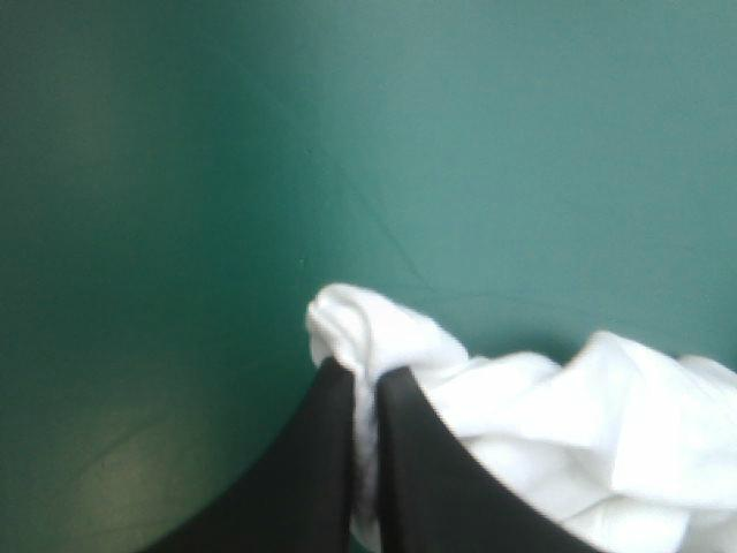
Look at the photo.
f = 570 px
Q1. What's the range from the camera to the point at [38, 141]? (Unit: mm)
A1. 242

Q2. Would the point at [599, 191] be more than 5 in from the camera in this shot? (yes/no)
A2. Yes

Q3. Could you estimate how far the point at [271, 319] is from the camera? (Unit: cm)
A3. 22.6

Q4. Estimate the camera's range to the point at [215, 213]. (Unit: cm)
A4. 23.4

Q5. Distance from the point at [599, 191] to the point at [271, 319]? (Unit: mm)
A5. 142

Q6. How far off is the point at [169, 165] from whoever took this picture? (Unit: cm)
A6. 23.8

